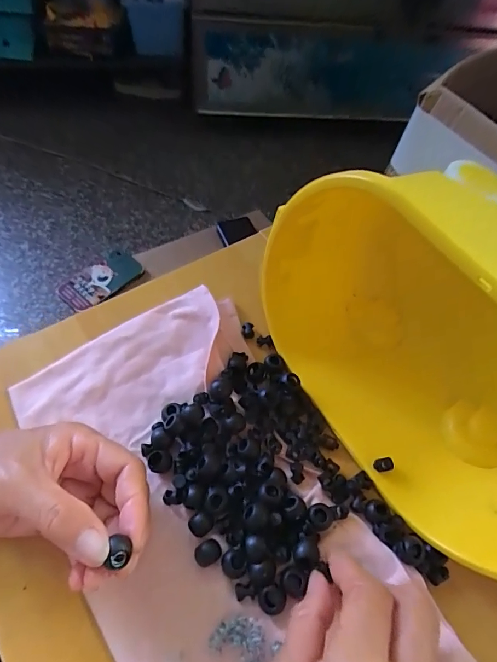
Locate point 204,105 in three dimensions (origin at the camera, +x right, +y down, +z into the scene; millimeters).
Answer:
(-143, -734, 1348)

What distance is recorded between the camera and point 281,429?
286 millimetres

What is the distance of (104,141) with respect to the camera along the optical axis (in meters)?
1.274

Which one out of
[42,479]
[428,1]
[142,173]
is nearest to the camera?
[42,479]

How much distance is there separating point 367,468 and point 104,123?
132.3 cm

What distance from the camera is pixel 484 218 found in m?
0.230

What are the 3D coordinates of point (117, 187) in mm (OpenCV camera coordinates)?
(-393, -429, 1244)

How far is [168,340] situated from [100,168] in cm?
117.3

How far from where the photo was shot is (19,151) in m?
1.377

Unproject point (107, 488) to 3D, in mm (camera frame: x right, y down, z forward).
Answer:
(-83, 92, 242)

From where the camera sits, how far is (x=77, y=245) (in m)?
1.091

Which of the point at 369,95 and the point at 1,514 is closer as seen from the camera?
the point at 1,514

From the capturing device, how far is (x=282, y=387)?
295 mm

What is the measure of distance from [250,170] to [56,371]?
110.6 cm

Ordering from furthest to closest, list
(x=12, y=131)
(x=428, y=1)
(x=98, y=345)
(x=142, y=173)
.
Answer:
(x=12, y=131)
(x=142, y=173)
(x=428, y=1)
(x=98, y=345)

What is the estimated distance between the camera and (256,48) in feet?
3.676

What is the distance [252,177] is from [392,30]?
1.670 feet

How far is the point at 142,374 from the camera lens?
0.998 feet

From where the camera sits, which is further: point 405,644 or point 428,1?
point 428,1

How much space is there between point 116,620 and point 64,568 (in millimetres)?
42

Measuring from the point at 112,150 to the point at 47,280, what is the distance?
48.8 cm

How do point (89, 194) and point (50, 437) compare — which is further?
point (89, 194)

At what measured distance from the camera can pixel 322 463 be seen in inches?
10.89
